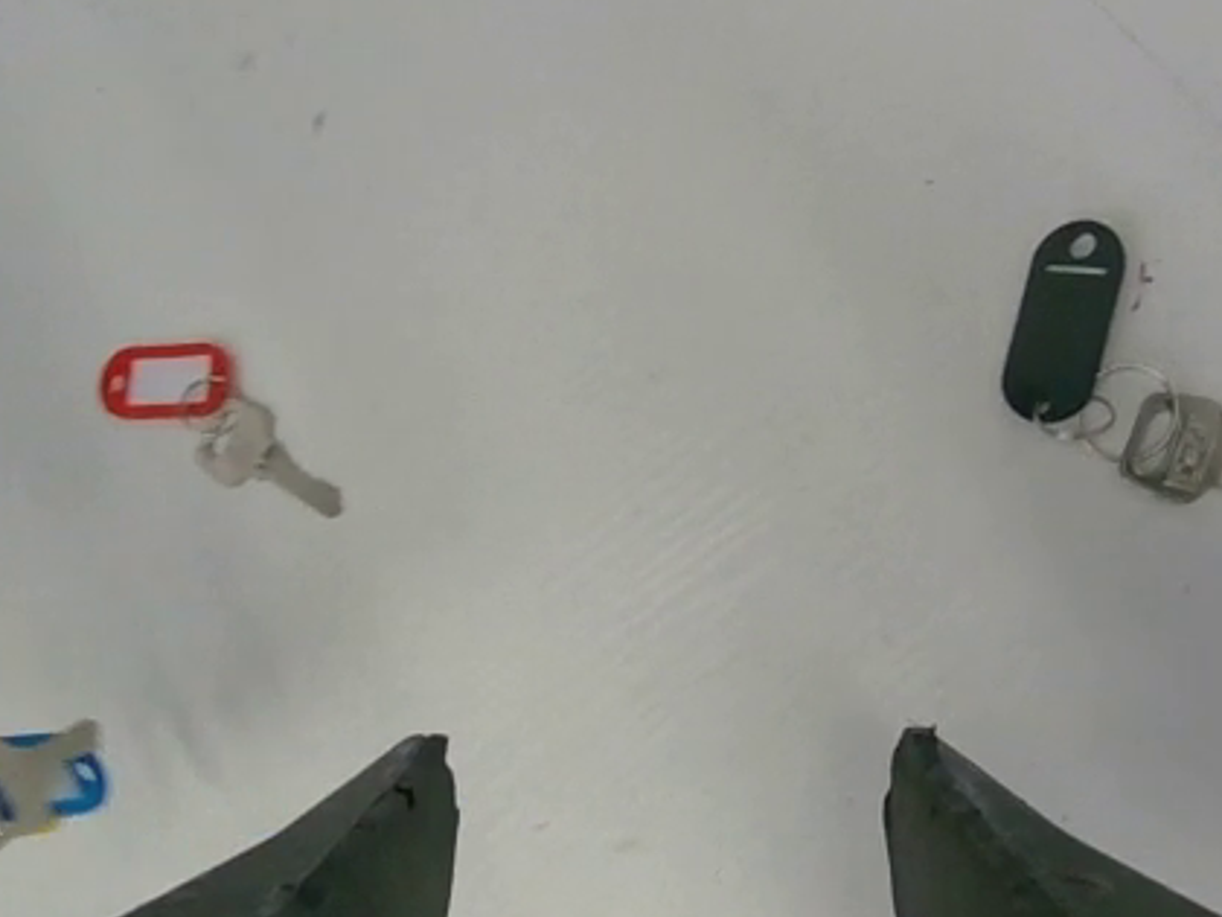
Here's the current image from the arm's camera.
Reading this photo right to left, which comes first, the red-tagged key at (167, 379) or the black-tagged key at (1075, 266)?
the black-tagged key
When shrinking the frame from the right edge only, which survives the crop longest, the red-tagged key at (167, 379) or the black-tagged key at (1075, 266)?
the red-tagged key
